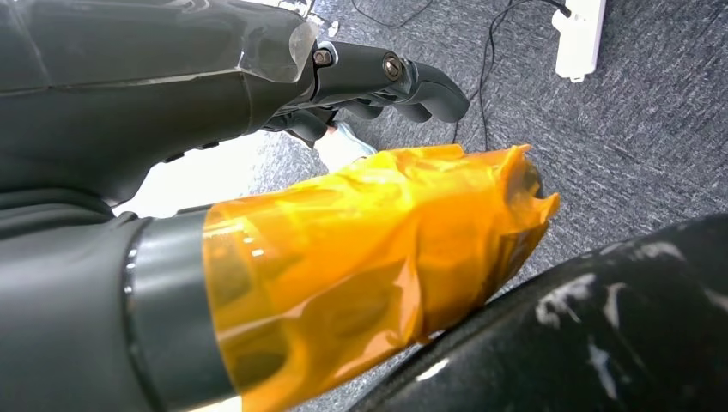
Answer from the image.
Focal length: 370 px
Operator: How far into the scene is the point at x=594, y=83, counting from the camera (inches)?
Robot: Close to 24.6 inches.
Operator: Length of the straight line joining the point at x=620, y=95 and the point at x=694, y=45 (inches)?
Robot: Somewhere around 4.1 inches.
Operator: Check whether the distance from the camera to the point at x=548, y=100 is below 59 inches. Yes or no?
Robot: Yes
